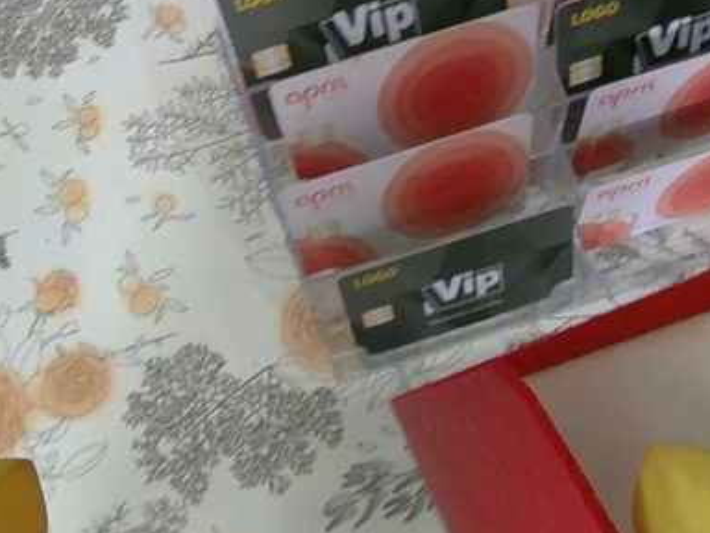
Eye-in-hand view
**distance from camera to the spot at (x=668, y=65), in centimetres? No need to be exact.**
Roughly 23 centimetres.

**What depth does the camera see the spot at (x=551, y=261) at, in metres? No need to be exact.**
Roughly 0.27 metres.

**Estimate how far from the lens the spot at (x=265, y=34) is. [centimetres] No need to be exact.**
Roughly 21 centimetres.

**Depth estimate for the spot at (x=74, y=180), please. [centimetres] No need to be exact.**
Roughly 31 centimetres.

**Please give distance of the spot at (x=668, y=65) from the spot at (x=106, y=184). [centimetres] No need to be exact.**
Roughly 23 centimetres.

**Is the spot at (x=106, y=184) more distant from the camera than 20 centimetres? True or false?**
True.

